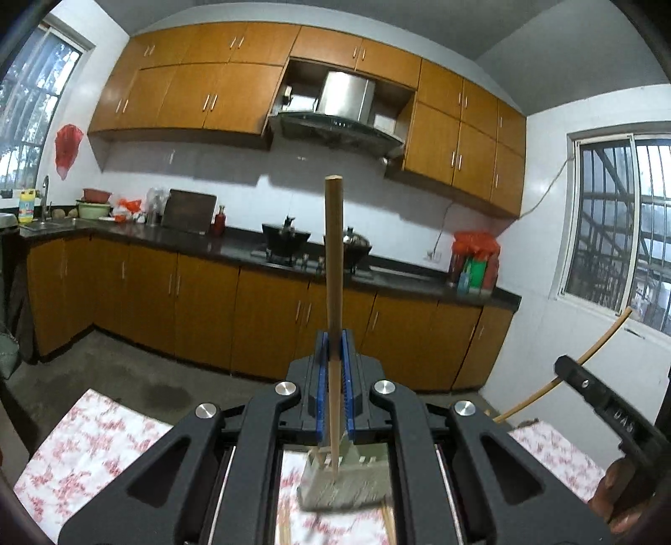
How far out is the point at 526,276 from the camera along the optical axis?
158.2 centimetres

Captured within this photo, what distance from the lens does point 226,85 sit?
126.0 centimetres

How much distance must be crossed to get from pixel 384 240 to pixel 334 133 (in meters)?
0.899

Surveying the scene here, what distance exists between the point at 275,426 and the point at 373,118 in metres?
2.164

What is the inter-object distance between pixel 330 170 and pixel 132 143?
1.811 m

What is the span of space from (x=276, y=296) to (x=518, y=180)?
2069mm

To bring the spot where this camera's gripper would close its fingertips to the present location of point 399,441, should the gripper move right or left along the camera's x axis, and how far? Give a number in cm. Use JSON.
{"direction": "right", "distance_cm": 1.7}

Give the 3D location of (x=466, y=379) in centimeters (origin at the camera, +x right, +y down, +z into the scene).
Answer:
(102.5, 83.2, 169.4)

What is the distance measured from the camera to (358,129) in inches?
54.31

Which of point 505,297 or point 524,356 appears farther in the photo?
point 505,297

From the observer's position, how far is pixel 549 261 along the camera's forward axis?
136.9 cm

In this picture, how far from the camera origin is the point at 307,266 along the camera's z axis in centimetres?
144.9

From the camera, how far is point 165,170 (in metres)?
1.646

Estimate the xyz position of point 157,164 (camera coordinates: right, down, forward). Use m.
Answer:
(-1.454, -0.883, 1.624)

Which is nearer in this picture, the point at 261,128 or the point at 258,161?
the point at 261,128

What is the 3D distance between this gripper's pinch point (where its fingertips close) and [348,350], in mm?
27

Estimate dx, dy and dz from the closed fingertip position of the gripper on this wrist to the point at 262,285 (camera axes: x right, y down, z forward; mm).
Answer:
(-387, 37, 1219)

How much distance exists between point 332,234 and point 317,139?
5.981 feet

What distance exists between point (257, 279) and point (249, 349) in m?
0.432

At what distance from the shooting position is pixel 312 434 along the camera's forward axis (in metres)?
0.065

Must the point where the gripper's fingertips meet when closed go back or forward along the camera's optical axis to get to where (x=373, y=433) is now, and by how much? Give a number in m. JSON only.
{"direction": "back", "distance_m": 0.065}

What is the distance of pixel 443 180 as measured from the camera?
62.22 inches

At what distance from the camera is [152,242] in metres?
1.217

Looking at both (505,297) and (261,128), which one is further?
(505,297)

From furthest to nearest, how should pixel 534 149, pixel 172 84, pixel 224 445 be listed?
pixel 534 149, pixel 172 84, pixel 224 445

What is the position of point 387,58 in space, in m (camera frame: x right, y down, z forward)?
(0.378, -1.526, 1.347)

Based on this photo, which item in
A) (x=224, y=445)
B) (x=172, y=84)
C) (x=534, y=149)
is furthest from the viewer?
(x=534, y=149)
